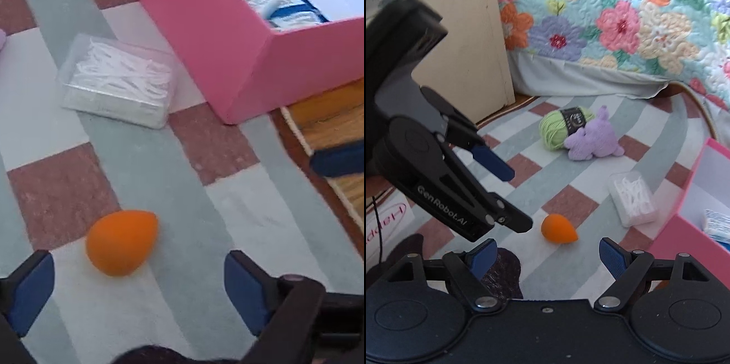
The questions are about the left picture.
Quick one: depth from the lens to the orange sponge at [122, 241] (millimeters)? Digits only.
246

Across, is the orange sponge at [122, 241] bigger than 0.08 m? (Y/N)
N

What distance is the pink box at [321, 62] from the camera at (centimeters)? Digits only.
29.6

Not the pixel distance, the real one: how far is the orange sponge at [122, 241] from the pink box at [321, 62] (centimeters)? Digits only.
21.1

